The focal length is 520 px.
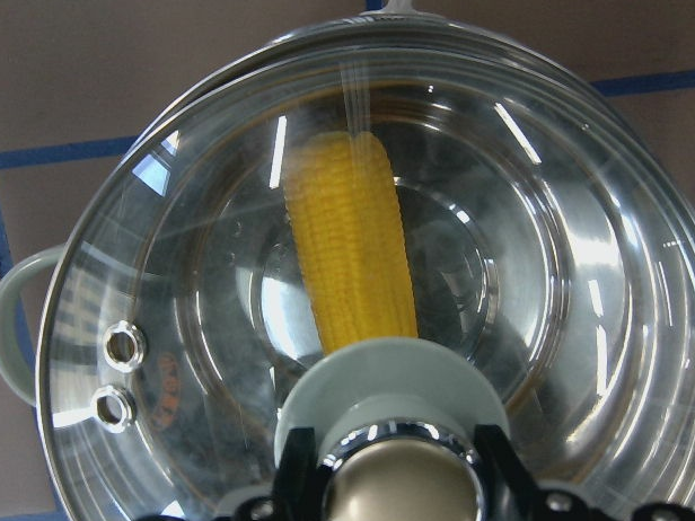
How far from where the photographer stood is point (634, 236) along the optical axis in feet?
0.65

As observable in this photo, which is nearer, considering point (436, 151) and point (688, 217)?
point (688, 217)

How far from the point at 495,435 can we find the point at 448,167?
149 millimetres

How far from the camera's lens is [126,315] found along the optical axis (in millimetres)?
199

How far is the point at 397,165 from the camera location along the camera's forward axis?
10.29 inches

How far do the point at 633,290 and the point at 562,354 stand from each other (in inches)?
2.47

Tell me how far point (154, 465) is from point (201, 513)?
0.03m

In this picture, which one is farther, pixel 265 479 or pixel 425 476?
pixel 265 479

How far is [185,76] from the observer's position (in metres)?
0.30

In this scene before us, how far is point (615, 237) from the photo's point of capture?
0.683 feet

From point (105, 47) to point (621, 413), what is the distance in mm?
320

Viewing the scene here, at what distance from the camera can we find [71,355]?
18.5 cm

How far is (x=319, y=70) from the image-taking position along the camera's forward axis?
6.98 inches

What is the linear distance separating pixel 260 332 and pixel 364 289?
71mm

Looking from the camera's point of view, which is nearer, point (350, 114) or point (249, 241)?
point (350, 114)

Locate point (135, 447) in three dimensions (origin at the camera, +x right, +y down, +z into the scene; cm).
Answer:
(-8.3, 7.3, 20.5)

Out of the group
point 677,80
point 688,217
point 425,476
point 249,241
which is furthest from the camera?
point 677,80

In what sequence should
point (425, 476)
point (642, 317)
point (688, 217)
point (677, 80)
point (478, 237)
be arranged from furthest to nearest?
point (677, 80) → point (478, 237) → point (642, 317) → point (688, 217) → point (425, 476)

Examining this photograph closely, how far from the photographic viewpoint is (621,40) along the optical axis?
29.6 centimetres

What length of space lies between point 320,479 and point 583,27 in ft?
0.95

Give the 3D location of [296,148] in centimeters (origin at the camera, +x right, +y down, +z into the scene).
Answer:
(-2.1, -4.7, 21.7)

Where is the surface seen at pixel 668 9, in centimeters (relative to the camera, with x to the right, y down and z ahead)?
(18.4, -14.4, 29.3)

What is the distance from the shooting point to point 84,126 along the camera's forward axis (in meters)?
0.30
